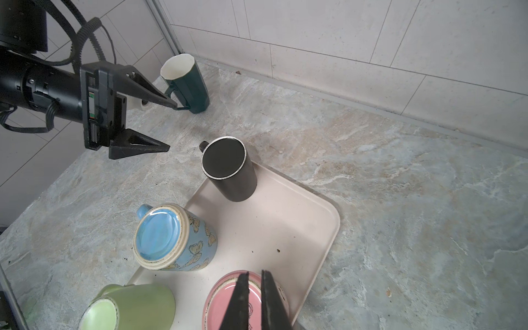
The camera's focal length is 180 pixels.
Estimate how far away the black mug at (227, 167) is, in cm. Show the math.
Real span ≈ 11.8 cm
Edges: (218, 138), (238, 201)
Span in pixels = √((238 - 218)² + (201 - 138)²) = 66 px
Distance = focal length · real span / span in pixels = 180 · 11.8 / 66 = 32.2 cm
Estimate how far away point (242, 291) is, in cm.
7.8
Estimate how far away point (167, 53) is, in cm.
67.6
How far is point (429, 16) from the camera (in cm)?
28.2
